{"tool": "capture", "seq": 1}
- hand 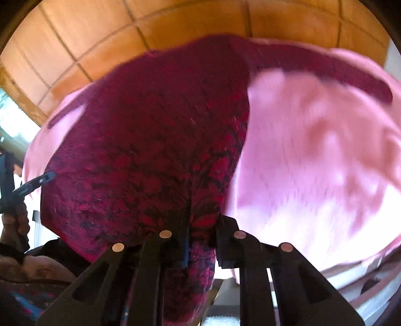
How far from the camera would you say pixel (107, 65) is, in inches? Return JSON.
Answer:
{"estimate_in": 21}
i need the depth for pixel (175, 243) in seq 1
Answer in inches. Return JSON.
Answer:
{"estimate_in": 3}
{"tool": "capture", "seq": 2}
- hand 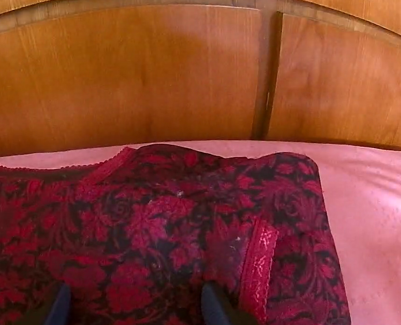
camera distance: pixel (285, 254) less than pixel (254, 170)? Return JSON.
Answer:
{"estimate": true}
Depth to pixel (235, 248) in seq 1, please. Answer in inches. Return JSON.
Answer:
{"estimate_in": 3}
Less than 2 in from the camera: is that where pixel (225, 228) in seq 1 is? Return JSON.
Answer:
{"estimate": false}
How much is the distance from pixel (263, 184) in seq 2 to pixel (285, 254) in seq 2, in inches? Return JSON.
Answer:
{"estimate_in": 2}
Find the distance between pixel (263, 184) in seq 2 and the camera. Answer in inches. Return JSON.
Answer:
{"estimate_in": 7}
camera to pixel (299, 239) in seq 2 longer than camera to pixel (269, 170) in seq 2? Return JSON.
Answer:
{"estimate": false}
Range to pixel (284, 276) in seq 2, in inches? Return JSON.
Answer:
{"estimate_in": 6}
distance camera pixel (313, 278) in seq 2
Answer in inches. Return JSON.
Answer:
{"estimate_in": 6}
